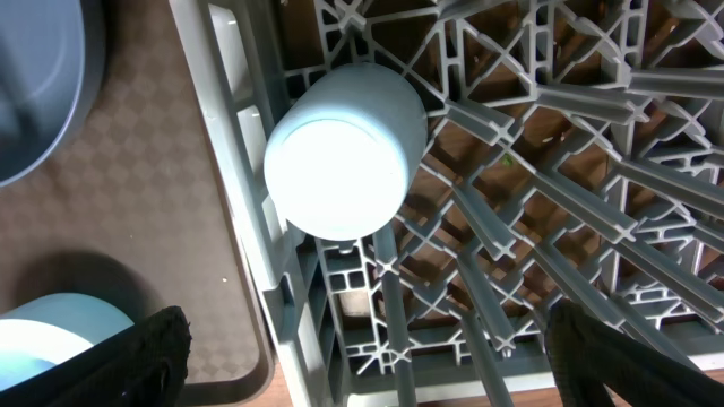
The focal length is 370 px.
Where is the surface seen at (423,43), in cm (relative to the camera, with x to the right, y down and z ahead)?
(3.6, -8.7, 20.0)

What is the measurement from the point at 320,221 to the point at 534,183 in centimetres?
15.2

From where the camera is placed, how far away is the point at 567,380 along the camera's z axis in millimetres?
86

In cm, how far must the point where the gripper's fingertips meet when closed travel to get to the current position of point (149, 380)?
4.9

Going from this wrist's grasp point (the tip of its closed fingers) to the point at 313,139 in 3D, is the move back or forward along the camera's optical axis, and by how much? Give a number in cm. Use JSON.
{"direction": "forward", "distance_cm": 3.9}

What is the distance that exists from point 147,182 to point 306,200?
0.161 m

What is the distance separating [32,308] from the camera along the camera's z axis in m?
0.251

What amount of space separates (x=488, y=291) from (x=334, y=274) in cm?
10.3

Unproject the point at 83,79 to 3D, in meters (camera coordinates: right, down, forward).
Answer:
(-0.143, -0.064, 0.189)

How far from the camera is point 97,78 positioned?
21.3 cm

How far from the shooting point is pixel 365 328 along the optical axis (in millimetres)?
290

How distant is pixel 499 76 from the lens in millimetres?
216

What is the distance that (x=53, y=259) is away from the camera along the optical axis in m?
0.269

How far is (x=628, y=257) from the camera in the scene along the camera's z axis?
0.235 meters

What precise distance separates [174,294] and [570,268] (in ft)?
0.911

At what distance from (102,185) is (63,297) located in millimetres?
93

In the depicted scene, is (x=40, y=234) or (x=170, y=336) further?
(x=40, y=234)

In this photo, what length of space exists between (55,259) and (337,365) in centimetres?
22.3

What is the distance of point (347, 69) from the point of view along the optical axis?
0.184m

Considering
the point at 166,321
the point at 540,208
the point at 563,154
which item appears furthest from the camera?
the point at 540,208

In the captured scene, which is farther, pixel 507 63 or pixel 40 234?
pixel 40 234

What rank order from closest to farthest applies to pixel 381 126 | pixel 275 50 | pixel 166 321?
pixel 166 321, pixel 381 126, pixel 275 50

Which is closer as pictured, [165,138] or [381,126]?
[381,126]

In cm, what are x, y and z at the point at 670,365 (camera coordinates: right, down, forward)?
(5.4, 2.8, 6.3)

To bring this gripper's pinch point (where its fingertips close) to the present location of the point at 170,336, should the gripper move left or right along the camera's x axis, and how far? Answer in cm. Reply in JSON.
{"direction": "left", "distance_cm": 4.5}

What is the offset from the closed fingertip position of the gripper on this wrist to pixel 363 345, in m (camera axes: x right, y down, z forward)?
(0.004, 0.075, 0.186)

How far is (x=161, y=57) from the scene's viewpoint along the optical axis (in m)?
0.219
